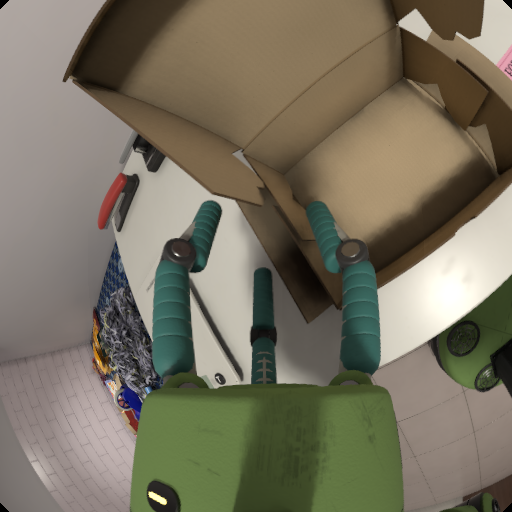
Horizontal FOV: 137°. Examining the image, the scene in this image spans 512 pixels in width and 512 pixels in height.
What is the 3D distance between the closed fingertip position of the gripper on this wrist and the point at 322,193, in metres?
0.09

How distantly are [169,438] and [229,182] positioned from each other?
0.275ft

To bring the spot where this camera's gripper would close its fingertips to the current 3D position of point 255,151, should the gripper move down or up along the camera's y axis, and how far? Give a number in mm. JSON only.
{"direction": "up", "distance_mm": 69}

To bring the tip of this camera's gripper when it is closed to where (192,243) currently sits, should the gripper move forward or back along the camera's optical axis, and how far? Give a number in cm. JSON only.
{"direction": "back", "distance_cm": 4.0}

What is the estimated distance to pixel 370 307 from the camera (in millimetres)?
63

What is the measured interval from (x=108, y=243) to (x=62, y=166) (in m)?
0.35

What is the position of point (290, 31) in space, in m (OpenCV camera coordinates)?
(0.018, -0.115, 0.066)

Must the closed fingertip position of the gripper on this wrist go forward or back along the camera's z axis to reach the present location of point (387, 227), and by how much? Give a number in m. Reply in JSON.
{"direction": "forward", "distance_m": 0.018}

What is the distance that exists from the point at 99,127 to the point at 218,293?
0.41 meters

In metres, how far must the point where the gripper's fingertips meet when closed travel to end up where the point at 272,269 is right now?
0.09

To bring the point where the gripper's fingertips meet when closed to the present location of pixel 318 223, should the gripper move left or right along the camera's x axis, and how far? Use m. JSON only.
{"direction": "right", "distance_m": 0.027}

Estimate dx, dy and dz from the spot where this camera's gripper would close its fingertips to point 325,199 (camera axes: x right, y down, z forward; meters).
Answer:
(0.056, -0.042, 0.046)

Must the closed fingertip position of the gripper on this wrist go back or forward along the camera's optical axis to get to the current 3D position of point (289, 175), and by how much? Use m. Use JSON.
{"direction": "forward", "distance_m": 0.063}

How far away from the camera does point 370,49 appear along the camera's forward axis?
0.269ft

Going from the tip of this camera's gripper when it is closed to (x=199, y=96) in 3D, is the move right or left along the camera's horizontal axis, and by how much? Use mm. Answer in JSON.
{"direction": "left", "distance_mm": 34}

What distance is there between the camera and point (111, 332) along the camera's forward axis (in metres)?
0.49

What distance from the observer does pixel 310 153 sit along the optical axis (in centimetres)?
17.9

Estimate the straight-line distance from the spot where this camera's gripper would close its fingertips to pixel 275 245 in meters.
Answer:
0.01

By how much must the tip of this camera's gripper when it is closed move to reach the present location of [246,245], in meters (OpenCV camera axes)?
(-0.015, -0.004, 0.098)

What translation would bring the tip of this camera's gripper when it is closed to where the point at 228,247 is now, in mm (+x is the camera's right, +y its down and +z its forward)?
(-36, -2, 113)
